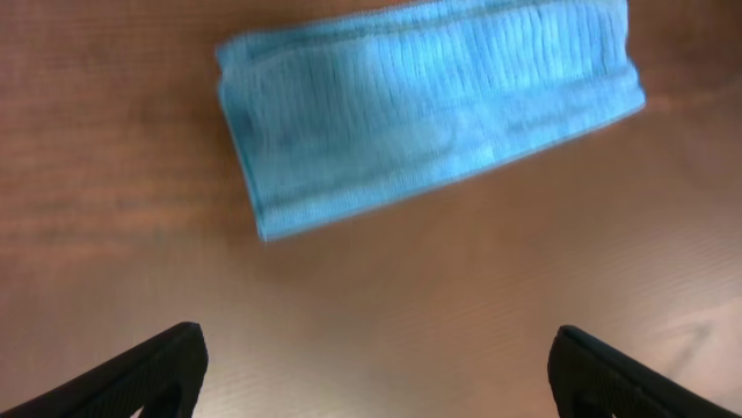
| end effector centering move for the cloth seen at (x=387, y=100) | Right by 0.9 centimetres, up by 2.8 centimetres. |
| forward reach from the jaw tips to the cloth | 18.1 centimetres. |
